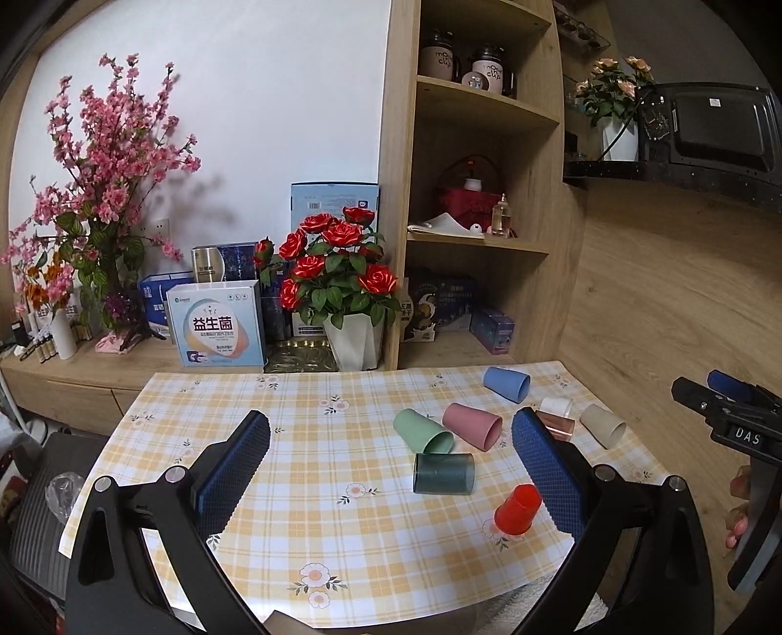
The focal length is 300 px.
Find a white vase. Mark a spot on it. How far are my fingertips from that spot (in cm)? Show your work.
Where the fingertips would meet: pixel (388, 403), depth ~ 13.1 cm
White vase: pixel (357, 342), depth ~ 74.8 cm
Ahead = object depth - fingertip depth = 74.8 - 13.1 = 61.7 cm
Right of the fingertips ~ -8.0 cm
Down from the fingertips ~ 1.0 cm
Straight-line distance = sqrt(ahead**2 + right**2 + down**2) = sqrt(61.7**2 + (-8.0)**2 + 1.0**2) = 62.2 cm
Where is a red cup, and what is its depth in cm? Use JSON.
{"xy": [514, 517], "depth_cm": 34.0}
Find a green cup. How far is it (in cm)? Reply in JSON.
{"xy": [424, 435], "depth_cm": 48.0}
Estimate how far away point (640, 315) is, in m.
0.541
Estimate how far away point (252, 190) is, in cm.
86.5
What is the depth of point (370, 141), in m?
0.871
